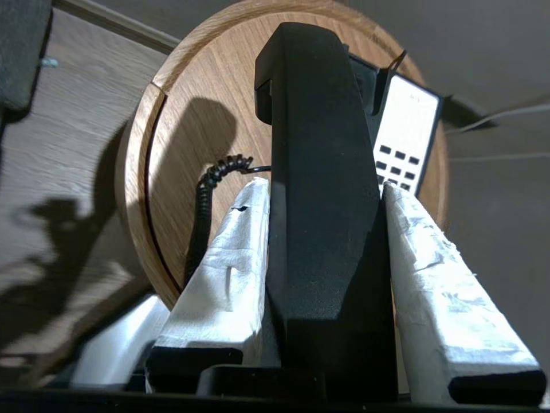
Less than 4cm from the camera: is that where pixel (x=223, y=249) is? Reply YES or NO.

NO

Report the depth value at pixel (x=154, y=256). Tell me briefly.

34.4cm.

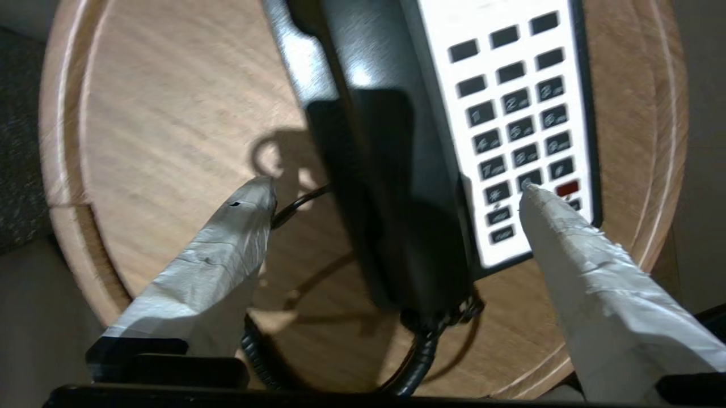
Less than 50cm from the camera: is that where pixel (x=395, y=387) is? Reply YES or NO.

YES

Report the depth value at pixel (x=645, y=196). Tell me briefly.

25.7cm.

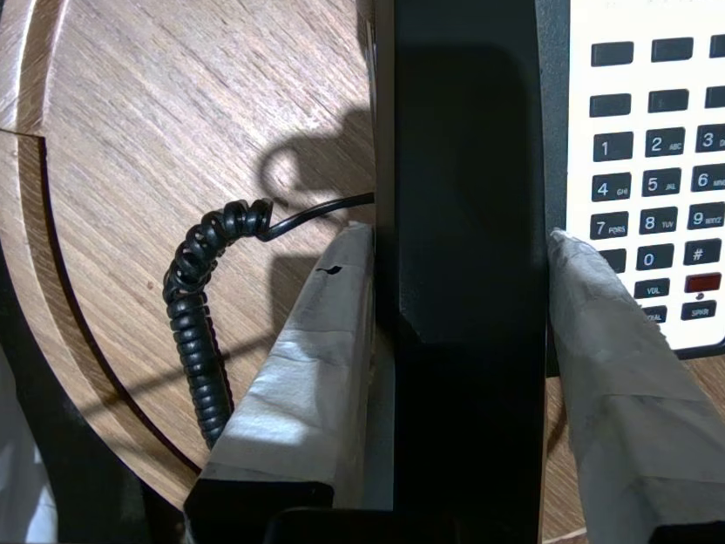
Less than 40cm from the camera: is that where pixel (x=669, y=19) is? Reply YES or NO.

YES

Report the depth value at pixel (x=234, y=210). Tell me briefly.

24.9cm.

